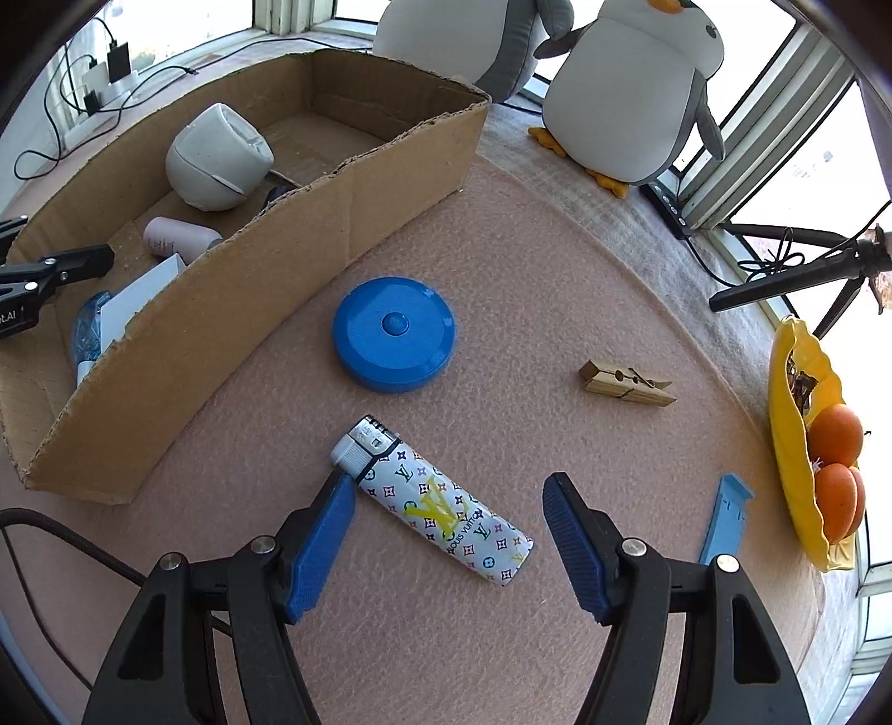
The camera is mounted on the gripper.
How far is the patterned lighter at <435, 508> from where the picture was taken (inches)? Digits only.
4.5
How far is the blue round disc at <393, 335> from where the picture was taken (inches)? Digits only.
5.2
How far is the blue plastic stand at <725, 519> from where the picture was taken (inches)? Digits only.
5.8
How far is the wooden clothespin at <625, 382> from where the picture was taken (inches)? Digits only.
6.0
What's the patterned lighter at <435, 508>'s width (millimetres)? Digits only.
23
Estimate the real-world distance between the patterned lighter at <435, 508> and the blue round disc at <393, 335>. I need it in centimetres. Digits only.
6.7
